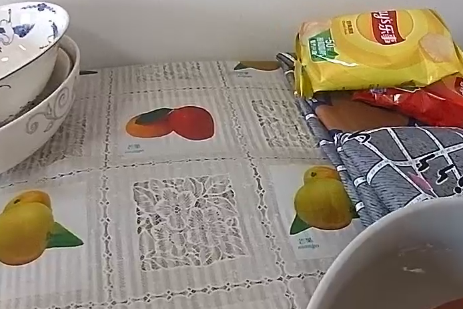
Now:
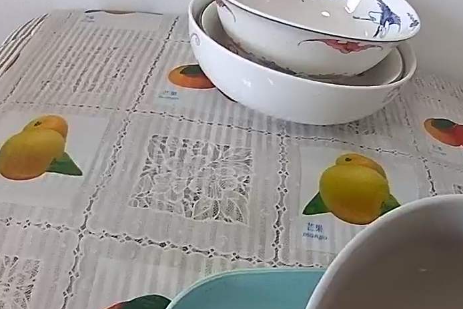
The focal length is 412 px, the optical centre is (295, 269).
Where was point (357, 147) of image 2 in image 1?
[34, 182]
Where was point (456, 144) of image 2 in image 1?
[165, 133]
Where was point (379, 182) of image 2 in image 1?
[46, 213]
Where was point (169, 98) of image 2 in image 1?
out of view
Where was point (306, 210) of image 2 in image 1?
out of view
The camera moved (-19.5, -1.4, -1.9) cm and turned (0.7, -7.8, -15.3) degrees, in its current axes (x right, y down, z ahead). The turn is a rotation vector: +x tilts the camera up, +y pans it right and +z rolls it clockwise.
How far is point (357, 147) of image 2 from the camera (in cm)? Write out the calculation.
In image 1: (34, 182)
Lens distortion: too large to triangulate
Depth ≈ 32.3 cm
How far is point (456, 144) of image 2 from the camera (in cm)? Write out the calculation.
In image 1: (165, 133)
Lens distortion: too large to triangulate
Depth ≈ 37.4 cm
